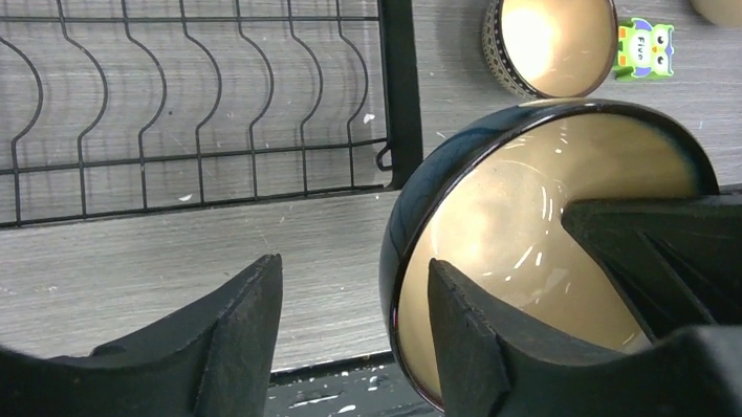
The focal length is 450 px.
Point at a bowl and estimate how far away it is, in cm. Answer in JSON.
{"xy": [550, 33], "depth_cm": 38.4}
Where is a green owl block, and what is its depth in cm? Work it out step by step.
Pixel: (646, 51)
Opposite edges: (643, 20), (643, 78)
Size in pixels = 78 − 20 = 58 px
True size ≈ 5.3 cm
Depth = focal length × true size ÷ size in pixels = 450 × 5.3 ÷ 58 = 41.1 cm
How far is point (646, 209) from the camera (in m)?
0.164
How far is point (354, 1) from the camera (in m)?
0.351
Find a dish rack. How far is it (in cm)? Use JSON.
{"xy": [143, 88], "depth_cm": 30.9}
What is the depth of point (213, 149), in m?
0.325
